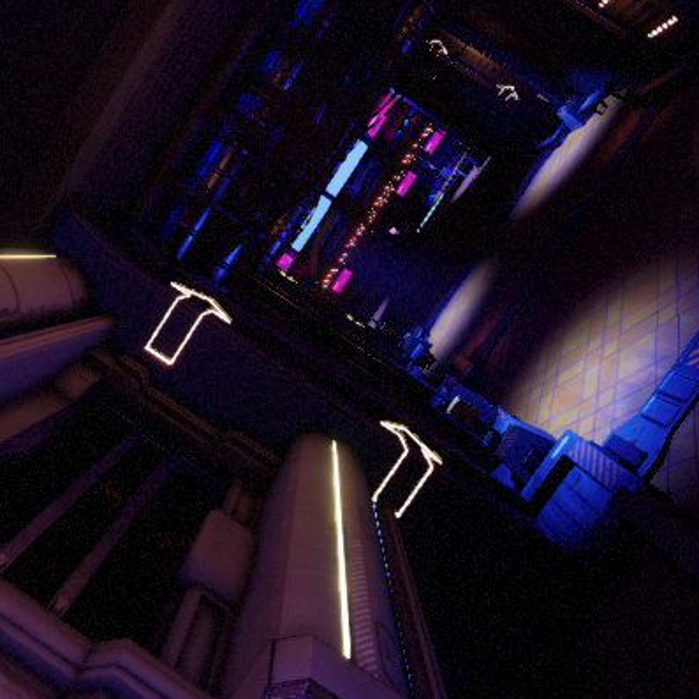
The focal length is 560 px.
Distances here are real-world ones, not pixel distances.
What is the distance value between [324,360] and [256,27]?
745cm

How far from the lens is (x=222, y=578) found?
5190 millimetres

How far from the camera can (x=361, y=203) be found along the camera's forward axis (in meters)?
43.3

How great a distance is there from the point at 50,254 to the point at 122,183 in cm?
224

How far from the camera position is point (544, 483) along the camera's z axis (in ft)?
34.7

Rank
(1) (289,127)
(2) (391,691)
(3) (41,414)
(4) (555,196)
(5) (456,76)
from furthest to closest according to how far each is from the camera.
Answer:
(5) (456,76)
(4) (555,196)
(1) (289,127)
(3) (41,414)
(2) (391,691)

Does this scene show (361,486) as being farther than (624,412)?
No

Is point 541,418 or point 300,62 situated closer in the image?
point 300,62

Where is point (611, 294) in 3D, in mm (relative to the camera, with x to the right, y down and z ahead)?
(5693, -1297, 13219)

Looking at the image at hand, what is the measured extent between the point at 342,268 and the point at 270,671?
55307 mm

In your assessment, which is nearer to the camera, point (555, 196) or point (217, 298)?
point (217, 298)

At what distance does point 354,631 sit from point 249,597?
3.94ft

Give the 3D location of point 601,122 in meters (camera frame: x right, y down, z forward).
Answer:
(9.16, -8.50, 21.35)

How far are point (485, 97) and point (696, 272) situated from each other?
2273 centimetres

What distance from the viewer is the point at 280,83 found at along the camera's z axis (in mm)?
10705

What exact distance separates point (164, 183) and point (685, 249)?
10123 millimetres

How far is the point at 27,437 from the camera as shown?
17.8ft

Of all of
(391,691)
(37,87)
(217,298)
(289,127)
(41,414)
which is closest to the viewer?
(391,691)

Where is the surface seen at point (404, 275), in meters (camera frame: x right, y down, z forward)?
(3.93, -5.86, 43.61)

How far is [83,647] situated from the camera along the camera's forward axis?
347 cm

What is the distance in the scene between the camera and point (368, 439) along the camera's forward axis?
8.12 metres

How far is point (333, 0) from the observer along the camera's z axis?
34.5 feet

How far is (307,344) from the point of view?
14286 mm
